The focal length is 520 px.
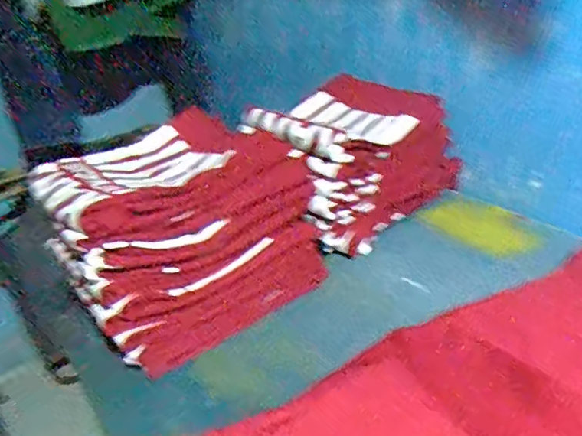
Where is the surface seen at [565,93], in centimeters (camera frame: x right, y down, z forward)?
(43.1, -19.6, 79.0)

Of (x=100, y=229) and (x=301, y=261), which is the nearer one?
(x=100, y=229)

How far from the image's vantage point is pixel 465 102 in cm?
89.3

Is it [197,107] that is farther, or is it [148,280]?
[197,107]

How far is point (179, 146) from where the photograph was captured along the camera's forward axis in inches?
29.55

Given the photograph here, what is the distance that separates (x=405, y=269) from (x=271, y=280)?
9.01 inches

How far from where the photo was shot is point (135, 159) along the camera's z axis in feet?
2.389

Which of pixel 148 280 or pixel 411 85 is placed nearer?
pixel 148 280

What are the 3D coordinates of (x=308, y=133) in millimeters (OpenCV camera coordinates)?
(25, -123, 754)

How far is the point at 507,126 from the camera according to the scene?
85.4 centimetres

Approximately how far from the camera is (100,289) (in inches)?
22.95

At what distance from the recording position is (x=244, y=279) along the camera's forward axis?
2.232 feet

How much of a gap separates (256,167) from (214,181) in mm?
64

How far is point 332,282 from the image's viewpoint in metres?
0.752

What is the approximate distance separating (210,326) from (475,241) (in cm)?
43.4

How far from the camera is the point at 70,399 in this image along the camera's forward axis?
2.196ft

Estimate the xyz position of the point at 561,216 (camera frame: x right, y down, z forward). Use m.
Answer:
(0.444, -0.002, 0.824)

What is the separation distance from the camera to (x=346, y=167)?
2.451 feet

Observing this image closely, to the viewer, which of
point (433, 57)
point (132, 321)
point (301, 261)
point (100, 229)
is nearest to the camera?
point (100, 229)

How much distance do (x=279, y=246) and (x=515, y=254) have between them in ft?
1.237

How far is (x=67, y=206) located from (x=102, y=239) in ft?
0.189

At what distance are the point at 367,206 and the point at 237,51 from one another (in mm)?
310

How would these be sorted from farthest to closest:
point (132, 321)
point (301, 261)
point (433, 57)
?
point (433, 57) → point (301, 261) → point (132, 321)
